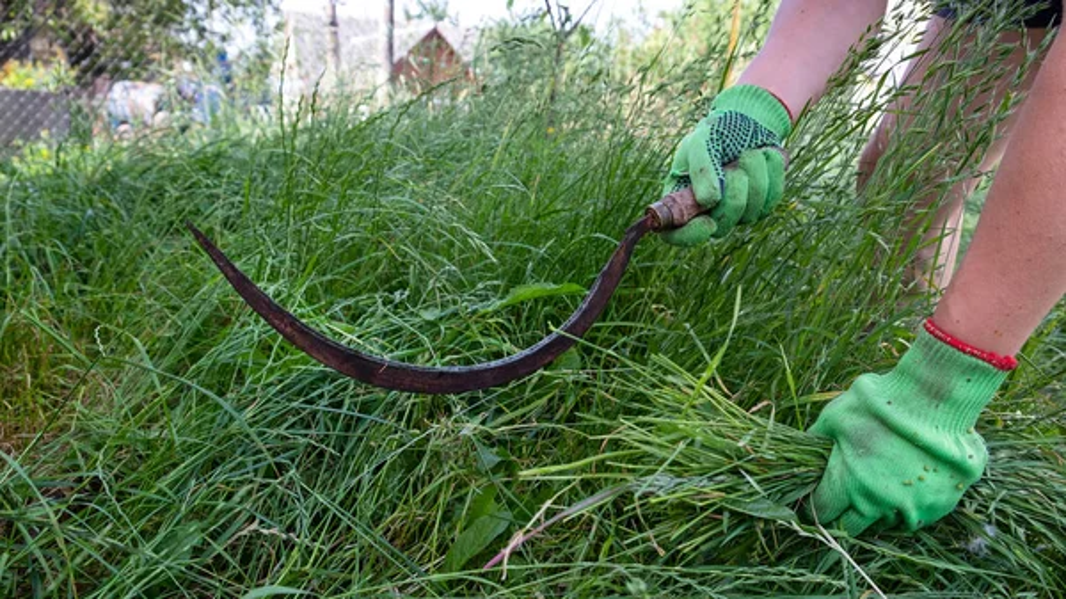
Q1. Do you know how wide the green work glove at (906, 438) is?
A1. The width across the green work glove at (906, 438) works out to 5.1 inches.

Q2. Which is farther out, the green leaf at (532, 294) or the red cuff of glove at (972, 351)?
A2. Between the green leaf at (532, 294) and the red cuff of glove at (972, 351), the more distant from the lens is the green leaf.

Q3. In this picture, how far from the camera is the sickle at (459, 374)?
A3. The sickle at (459, 374) is at a depth of 39.4 inches.

Q4. The red cuff of glove at (972, 351): how long?
A4. In real life, the red cuff of glove at (972, 351) is about 3.2 inches long.

